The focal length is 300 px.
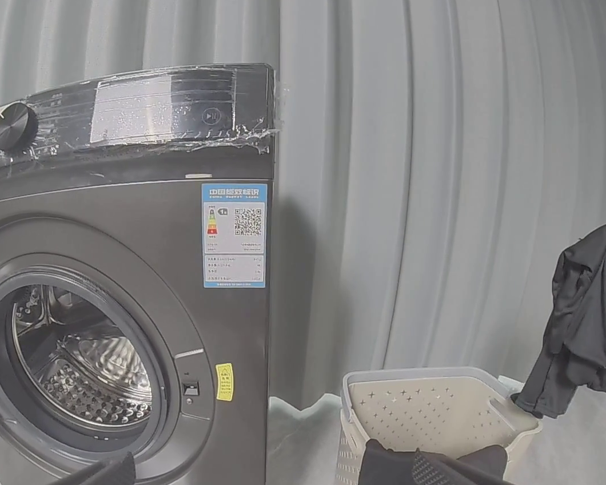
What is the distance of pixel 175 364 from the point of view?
329mm

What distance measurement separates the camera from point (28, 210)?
268 mm

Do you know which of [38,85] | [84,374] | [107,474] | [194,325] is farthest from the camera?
[38,85]

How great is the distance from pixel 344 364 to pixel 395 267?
394 millimetres

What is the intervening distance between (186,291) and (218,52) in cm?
78.8

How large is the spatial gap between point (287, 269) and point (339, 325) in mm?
285

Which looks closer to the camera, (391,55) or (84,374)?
(84,374)

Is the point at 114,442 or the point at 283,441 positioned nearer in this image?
the point at 114,442

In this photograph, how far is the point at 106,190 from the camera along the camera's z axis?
0.281 metres

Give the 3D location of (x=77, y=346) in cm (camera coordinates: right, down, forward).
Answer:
(-56.4, 23.8, 58.2)

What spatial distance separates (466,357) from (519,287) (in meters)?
0.346

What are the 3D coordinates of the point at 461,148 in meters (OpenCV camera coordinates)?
(0.510, -0.318, 0.921)

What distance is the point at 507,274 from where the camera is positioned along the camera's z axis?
1.019 meters

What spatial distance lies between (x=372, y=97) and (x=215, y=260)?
80.8 centimetres

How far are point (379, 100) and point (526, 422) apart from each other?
0.915 meters

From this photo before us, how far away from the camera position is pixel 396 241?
90.4cm

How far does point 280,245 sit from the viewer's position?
91.0 cm

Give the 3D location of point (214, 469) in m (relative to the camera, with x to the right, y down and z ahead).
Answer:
(-0.127, 0.333, 0.343)

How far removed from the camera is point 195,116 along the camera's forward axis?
28.2 cm

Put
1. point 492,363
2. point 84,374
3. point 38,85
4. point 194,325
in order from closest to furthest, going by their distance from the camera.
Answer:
point 194,325
point 84,374
point 38,85
point 492,363

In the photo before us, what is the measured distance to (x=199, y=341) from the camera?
0.323m

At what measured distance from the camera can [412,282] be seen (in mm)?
982

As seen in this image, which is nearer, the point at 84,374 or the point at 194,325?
the point at 194,325
